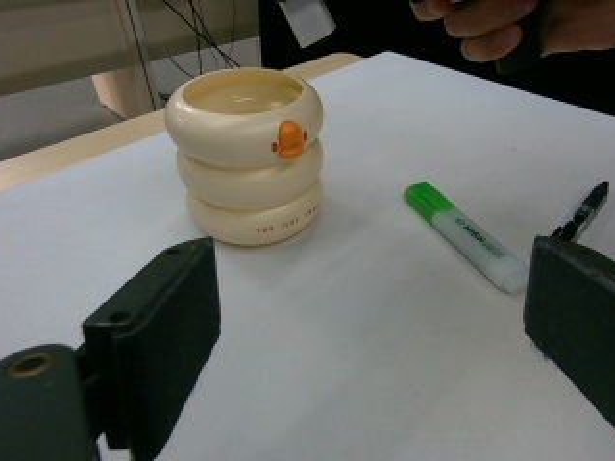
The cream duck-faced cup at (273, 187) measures 95 mm across.
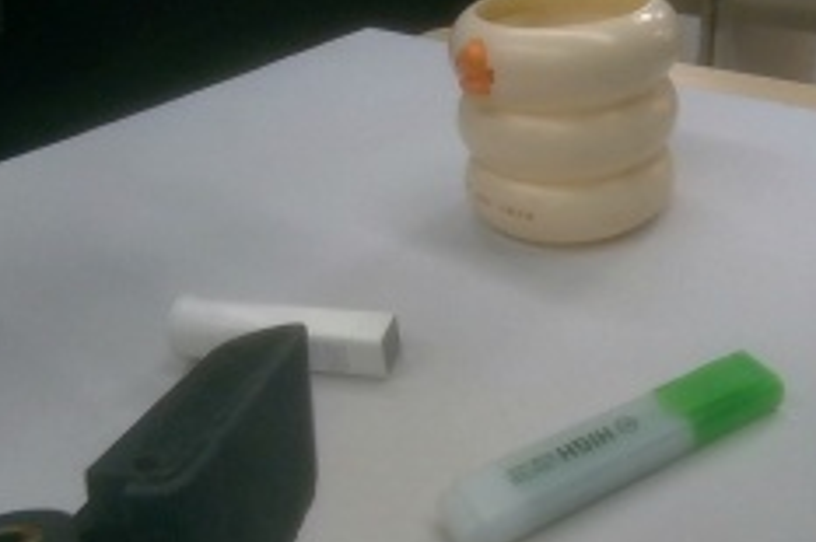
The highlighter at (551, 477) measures 23 mm across.
